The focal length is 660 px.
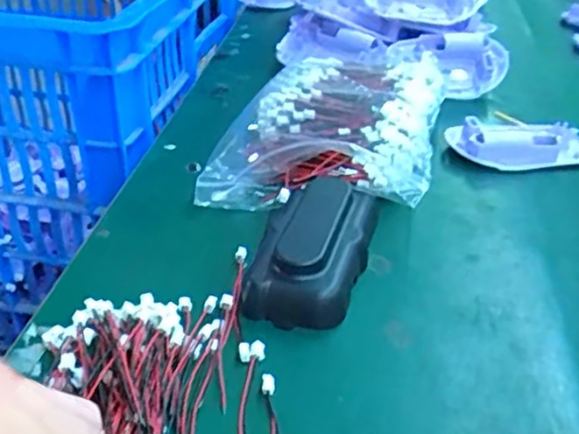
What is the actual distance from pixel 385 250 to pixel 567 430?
13.3 centimetres

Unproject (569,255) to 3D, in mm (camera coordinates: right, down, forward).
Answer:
(151, 21, 356)

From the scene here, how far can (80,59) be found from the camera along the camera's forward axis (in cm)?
45.8

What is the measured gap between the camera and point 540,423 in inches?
10.30

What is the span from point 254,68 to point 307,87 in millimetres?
145

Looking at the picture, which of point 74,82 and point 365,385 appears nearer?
point 365,385

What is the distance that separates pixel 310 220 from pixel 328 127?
10.1 cm

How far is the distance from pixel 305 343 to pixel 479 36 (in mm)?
328

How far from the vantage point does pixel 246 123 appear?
0.435m

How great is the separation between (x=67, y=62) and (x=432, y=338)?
31.6 centimetres

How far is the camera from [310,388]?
28.0 cm

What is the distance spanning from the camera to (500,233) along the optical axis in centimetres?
37.1

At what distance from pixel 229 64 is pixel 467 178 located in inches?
10.76

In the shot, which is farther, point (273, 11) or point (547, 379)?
point (273, 11)

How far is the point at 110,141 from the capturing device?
0.502m

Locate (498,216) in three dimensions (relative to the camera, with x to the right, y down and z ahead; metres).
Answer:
(0.122, 0.000, 0.386)

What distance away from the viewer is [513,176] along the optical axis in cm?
42.1

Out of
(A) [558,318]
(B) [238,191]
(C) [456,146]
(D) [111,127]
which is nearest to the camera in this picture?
(A) [558,318]

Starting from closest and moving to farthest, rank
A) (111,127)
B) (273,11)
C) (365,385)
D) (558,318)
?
(365,385) → (558,318) → (111,127) → (273,11)

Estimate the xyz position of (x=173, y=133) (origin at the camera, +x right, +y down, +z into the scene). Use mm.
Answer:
(-87, -63, 501)

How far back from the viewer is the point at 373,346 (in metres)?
0.299

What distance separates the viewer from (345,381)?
0.282m
